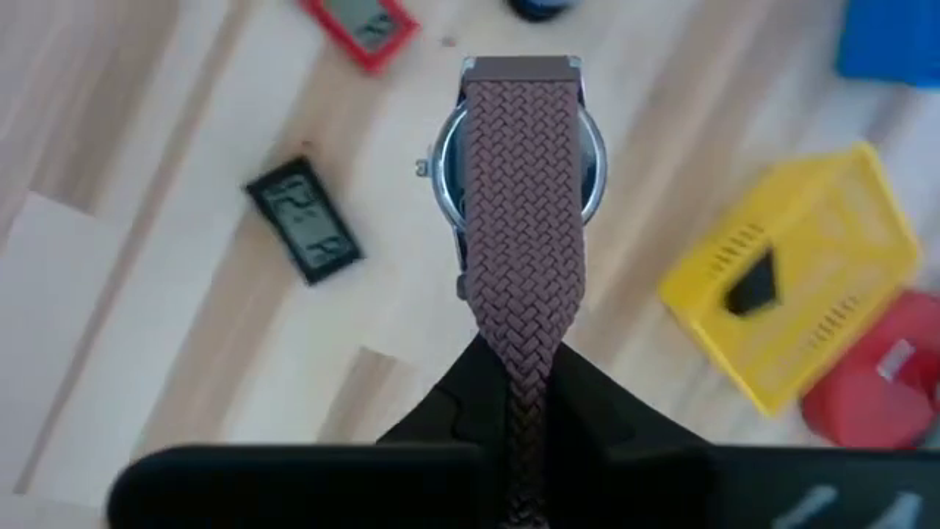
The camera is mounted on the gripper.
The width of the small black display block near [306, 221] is 1.2 in.
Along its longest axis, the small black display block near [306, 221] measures 2.4 in.
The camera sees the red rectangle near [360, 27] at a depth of 9.2 in.
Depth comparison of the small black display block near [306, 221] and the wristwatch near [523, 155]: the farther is the small black display block.
